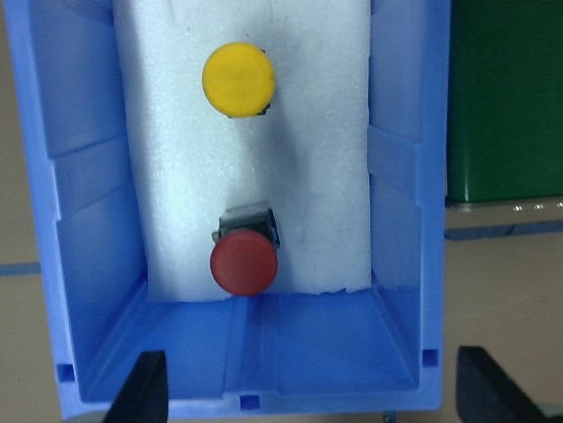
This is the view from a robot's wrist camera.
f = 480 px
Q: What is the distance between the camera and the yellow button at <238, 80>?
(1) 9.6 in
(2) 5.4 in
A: 1
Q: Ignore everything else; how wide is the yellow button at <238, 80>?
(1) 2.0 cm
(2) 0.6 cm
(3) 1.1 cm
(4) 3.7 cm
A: 4
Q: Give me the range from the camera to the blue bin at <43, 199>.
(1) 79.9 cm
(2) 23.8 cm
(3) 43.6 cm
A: 2
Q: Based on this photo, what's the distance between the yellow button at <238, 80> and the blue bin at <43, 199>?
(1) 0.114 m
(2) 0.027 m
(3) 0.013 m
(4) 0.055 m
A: 1
